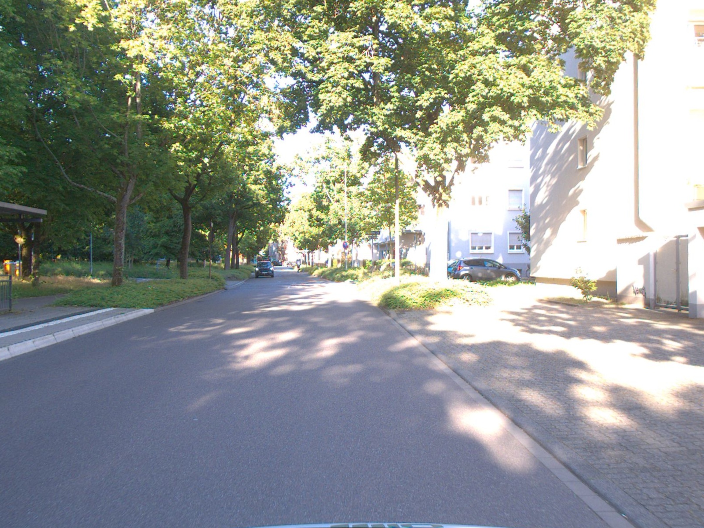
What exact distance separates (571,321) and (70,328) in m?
10.5

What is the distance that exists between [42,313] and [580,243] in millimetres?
19766

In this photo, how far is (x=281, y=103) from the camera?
2704 cm

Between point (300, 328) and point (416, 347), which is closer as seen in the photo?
point (416, 347)

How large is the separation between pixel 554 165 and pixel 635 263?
36.1 ft

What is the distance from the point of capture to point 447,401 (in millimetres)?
7749

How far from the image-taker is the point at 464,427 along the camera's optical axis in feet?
21.4

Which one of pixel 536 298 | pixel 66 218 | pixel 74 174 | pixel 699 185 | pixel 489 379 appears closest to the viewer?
pixel 489 379

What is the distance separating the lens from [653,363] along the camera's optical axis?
9584 millimetres

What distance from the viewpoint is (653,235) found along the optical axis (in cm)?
1968

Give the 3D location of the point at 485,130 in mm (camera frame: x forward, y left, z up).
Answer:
(18920, -3565, 3389)

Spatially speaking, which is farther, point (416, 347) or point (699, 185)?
point (699, 185)

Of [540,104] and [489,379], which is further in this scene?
[540,104]

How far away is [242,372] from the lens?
9.43 metres

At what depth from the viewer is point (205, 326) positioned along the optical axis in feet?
51.4

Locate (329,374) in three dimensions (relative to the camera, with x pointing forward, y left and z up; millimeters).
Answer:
(9408, 293, -1390)

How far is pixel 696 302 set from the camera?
52.6 ft

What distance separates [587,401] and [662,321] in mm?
8241

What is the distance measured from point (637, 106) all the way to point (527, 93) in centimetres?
781

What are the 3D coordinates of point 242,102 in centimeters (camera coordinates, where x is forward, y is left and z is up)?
(3256, 504, 706)

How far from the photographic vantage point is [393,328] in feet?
50.9

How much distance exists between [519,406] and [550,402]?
412 millimetres

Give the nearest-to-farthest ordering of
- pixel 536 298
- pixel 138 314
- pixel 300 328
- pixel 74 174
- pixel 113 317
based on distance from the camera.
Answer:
pixel 300 328, pixel 113 317, pixel 138 314, pixel 536 298, pixel 74 174
